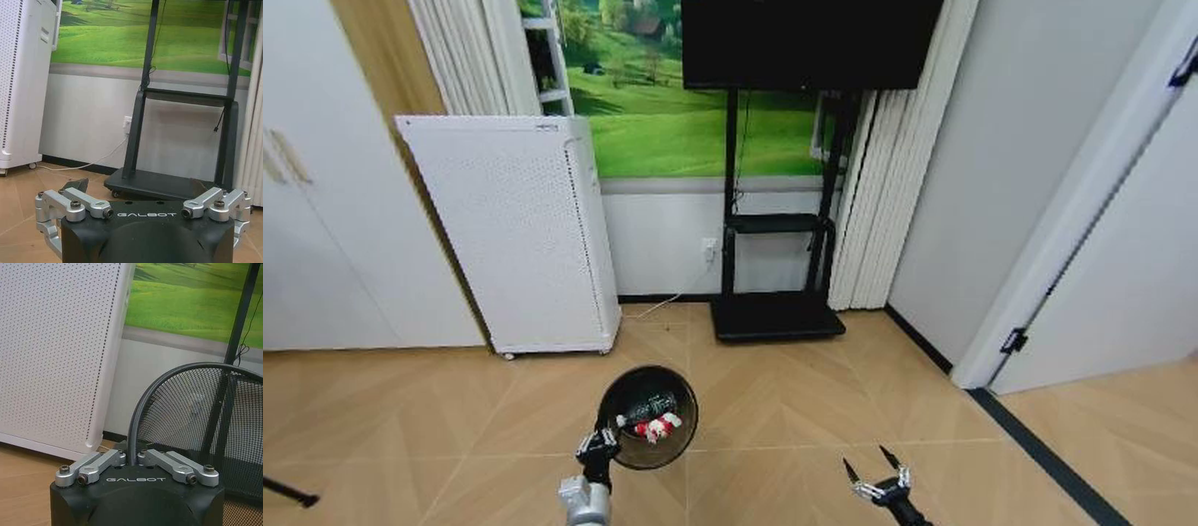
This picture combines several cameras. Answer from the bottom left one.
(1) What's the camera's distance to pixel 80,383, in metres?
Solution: 0.907 m
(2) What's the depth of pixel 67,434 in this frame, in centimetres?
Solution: 93.8 cm
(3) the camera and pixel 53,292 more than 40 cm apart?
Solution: yep
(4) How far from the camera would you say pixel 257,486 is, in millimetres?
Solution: 1040 mm
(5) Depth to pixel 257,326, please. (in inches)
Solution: 51.9 in
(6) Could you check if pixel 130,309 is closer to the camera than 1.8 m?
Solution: yep
